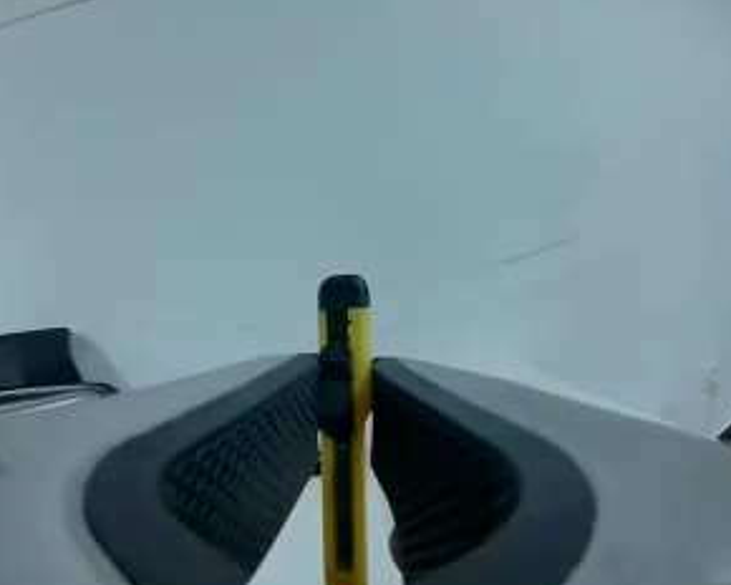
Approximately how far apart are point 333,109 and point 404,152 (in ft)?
0.745

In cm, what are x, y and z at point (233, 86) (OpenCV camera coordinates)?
(-36.1, -53.3, 87.7)

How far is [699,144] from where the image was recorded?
1.141 meters

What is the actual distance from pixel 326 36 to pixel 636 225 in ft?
3.829

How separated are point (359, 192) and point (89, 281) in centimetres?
75.7

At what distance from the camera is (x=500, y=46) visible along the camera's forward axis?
0.979 meters

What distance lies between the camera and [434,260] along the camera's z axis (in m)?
1.019

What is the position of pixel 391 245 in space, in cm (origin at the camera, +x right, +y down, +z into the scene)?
(7.0, -12.0, 99.8)

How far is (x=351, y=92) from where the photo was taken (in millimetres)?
930

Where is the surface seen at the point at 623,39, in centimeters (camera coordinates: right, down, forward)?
(99.5, -86.9, 104.5)

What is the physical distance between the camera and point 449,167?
99.8 centimetres

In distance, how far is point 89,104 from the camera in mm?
816

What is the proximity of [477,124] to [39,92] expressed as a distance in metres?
1.307

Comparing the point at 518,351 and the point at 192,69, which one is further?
the point at 518,351

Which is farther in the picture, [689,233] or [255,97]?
[689,233]

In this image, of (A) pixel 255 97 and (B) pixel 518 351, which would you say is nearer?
(A) pixel 255 97

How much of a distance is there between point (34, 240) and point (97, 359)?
0.366 metres

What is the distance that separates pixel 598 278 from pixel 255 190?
1.050 m

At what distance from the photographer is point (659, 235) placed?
1.135m

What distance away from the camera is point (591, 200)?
42.40 inches

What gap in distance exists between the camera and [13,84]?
2.495 ft
